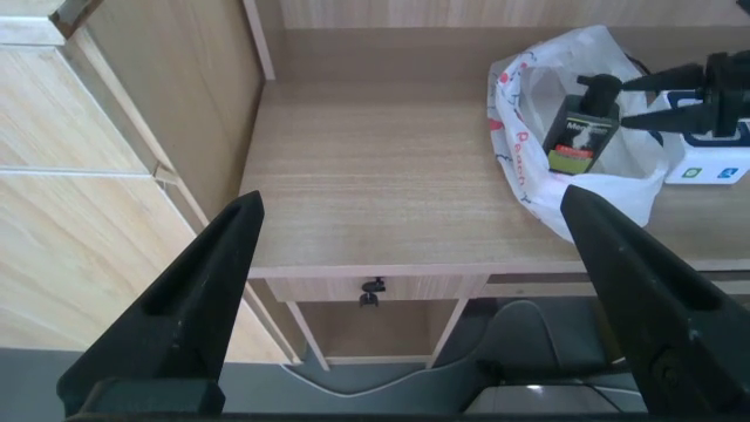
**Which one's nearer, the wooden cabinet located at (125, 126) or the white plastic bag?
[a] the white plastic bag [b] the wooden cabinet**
b

